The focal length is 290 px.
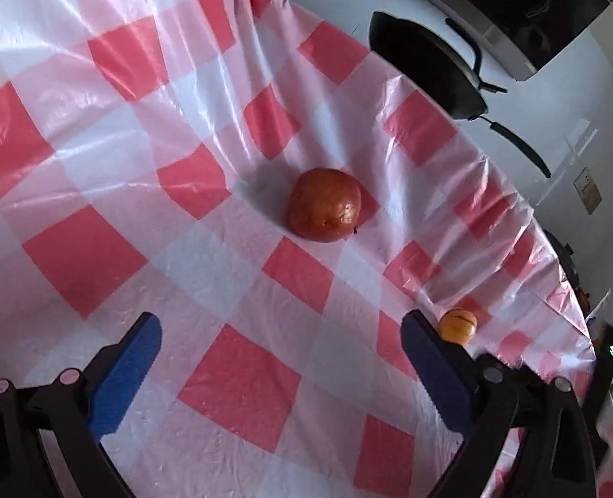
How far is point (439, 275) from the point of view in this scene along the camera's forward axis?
1.029ft

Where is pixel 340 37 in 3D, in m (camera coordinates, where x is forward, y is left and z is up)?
(0.219, -0.036, 0.197)

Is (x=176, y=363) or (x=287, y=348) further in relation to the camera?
(x=287, y=348)

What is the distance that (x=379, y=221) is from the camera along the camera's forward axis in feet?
0.97

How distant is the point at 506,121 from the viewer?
68.7cm

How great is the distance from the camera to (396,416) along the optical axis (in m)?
0.18

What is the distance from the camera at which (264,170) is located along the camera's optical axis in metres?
0.26

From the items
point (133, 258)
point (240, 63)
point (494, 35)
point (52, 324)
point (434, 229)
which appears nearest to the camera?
point (52, 324)

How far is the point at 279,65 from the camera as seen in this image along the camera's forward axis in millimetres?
238

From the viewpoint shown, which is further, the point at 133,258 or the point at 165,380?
the point at 133,258

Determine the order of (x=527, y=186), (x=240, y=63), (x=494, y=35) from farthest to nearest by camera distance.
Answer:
(x=527, y=186) → (x=494, y=35) → (x=240, y=63)

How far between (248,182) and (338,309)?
136mm

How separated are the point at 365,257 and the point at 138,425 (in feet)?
0.86

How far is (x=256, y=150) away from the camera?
25.4cm

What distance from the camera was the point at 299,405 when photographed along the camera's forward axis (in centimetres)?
14.9

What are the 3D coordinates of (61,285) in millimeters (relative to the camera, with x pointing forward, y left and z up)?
(104, 119, -20)

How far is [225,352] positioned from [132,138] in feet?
0.45

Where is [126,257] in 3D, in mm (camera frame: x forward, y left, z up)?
(141, 101, -6)

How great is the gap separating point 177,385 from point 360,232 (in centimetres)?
23.5

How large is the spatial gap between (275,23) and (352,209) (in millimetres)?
197

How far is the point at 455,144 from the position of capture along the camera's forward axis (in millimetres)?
240

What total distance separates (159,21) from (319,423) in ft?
0.91

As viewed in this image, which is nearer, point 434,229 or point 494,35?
point 434,229
